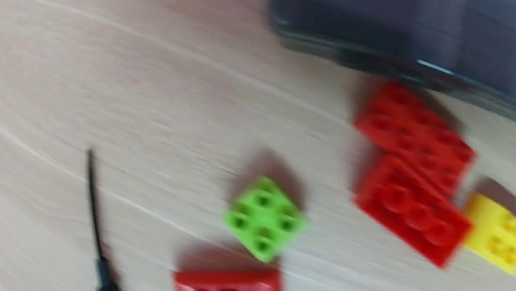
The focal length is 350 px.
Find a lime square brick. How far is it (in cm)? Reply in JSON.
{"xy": [263, 219], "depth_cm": 17.0}
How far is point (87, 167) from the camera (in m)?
0.176
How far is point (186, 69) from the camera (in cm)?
17.5
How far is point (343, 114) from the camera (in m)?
0.186
